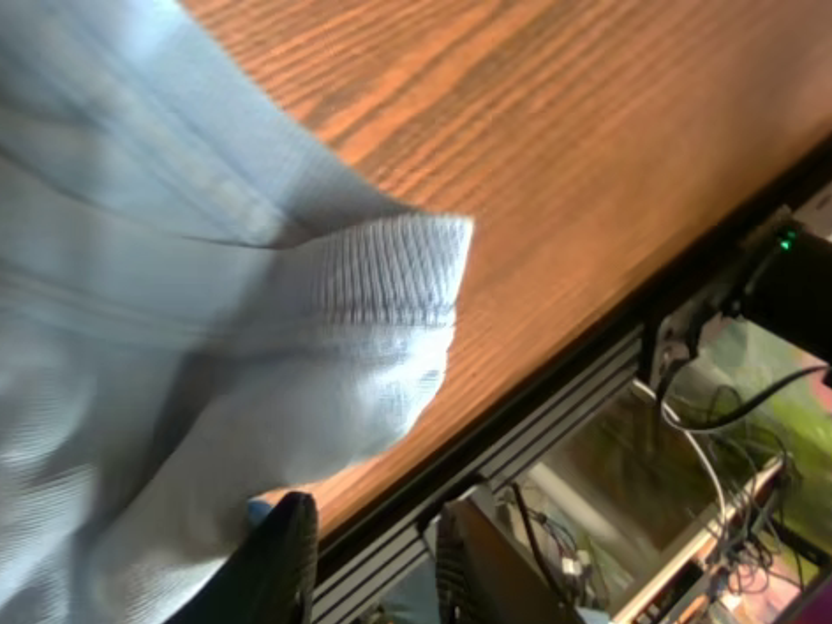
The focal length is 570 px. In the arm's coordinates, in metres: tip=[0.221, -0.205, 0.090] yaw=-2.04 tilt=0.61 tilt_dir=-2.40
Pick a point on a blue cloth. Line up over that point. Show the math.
Blue cloth: at (134, 305)
Spot straight below the gripper: (185, 254)
Gap right in the image ≈ -0.017 m
Gap up in the image ≈ -0.012 m
Image right, in the arm's axes = (cos(yaw), sin(yaw)) = (cos(-2.04), sin(-2.04)) = (-0.452, -0.892)
Image up, in the arm's axes = (-sin(yaw), cos(yaw)) = (0.892, -0.452)
Move = gap right * image right + gap up * image up = -0.017 * (-0.452, -0.892) + (-0.012) * (0.892, -0.452) = (-0.003, 0.021) m
New position = tip + move = (0.221, -0.205) + (-0.003, 0.021) = (0.218, -0.184) m
Length of the move = sqrt((-0.003)^2 + 0.021^2) = 0.021 m
Lined up before moving (within 0.02 m)? 0.021 >= 0.02, so no
